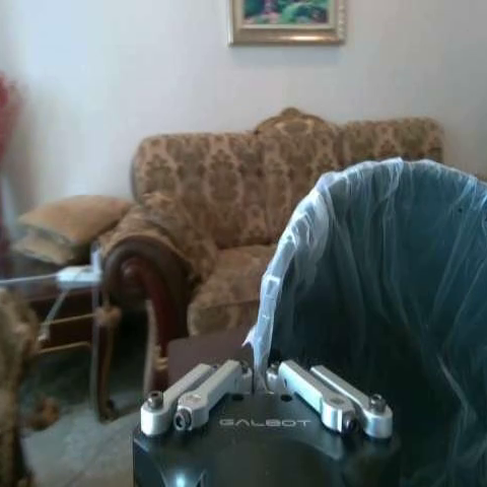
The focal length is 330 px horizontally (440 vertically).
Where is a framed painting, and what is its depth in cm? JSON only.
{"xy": [257, 20], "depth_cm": 217.1}
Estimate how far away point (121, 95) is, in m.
2.069
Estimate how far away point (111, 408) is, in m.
1.500
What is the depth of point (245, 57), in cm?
220.1
